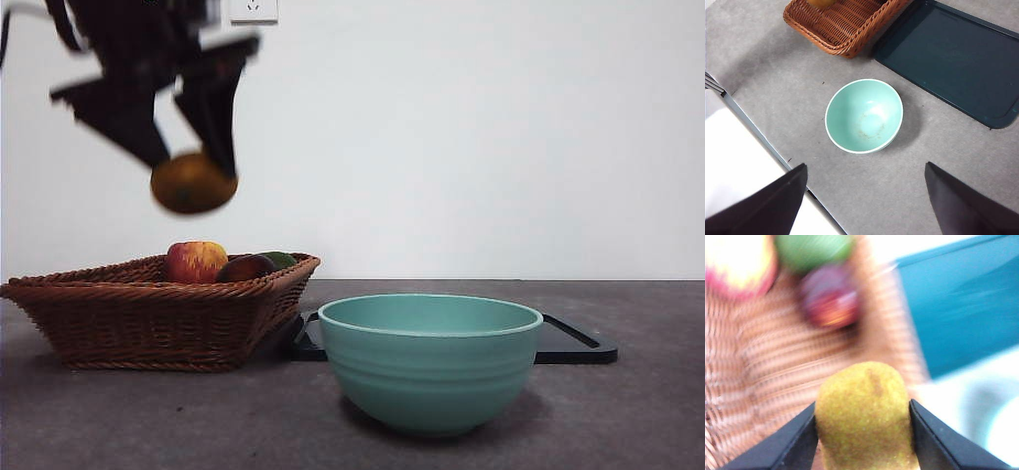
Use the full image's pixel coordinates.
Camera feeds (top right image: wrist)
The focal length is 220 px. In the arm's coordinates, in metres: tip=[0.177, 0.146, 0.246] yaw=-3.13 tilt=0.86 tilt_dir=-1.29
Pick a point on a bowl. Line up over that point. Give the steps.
Bowl: pixel (864, 116)
Going straight down, the gripper lands at: (910, 203)
Gap right in the picture ≈ -0.066 m
Gap up in the picture ≈ 0.141 m
Picture right, in the arm's axes = (cos(yaw), sin(yaw)) = (cos(-3.13), sin(-3.13)) = (-1.000, -0.012)
Picture up, in the arm's axes = (-sin(yaw), cos(yaw)) = (0.012, -1.000)
Move = gap right × picture right + gap up × picture up = -0.066 × (-1.000, -0.012) + 0.141 × (0.012, -1.000) = (0.068, -0.140) m
Target = tip + move = (0.177, 0.146) + (0.068, -0.140) = (0.245, 0.006) m
Length of the move = √(0.068² + (-0.140)²) = 0.156 m
Already lined up (within 0.02 m)? 0.156 ≥ 0.02, so no
